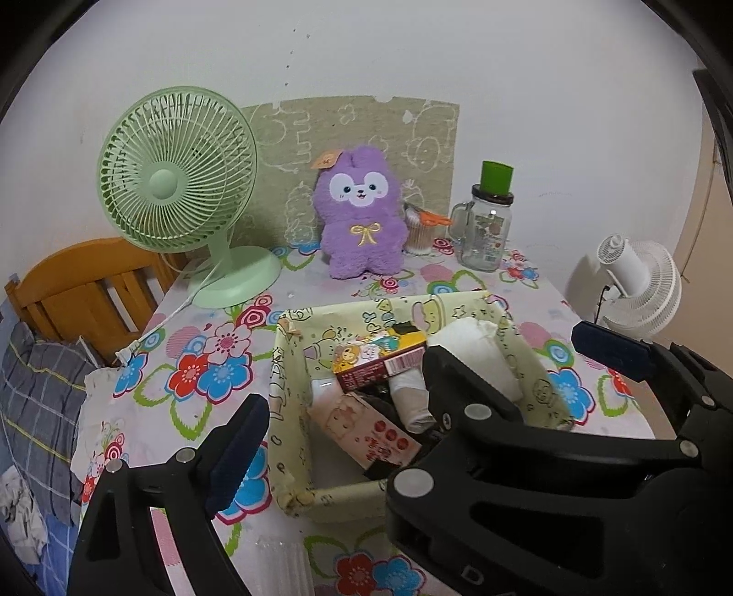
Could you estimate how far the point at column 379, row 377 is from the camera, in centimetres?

Around 21.0 centimetres.

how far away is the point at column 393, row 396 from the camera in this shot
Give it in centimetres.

The depth is 20.8 centimetres.

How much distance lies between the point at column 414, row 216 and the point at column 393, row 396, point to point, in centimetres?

They're about 36.0 centimetres apart.

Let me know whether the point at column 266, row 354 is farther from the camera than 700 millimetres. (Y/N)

N

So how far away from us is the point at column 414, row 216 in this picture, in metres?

I'd say 0.469 metres.

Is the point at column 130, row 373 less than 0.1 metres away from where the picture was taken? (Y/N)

N

